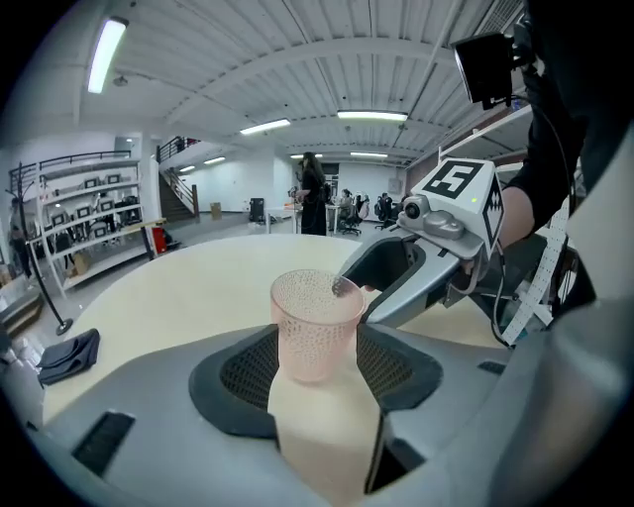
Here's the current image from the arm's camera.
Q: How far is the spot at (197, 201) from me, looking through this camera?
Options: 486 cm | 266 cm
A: 486 cm
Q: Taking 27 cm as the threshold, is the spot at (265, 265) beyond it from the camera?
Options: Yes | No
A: Yes
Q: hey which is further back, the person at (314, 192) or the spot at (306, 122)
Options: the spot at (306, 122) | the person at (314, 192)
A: the spot at (306, 122)
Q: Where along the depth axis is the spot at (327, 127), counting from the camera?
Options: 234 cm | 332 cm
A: 332 cm
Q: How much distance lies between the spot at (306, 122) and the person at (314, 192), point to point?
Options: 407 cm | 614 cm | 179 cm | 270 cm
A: 270 cm
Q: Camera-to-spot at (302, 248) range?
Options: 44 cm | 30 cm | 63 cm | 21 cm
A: 63 cm
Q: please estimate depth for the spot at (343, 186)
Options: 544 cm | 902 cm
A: 544 cm
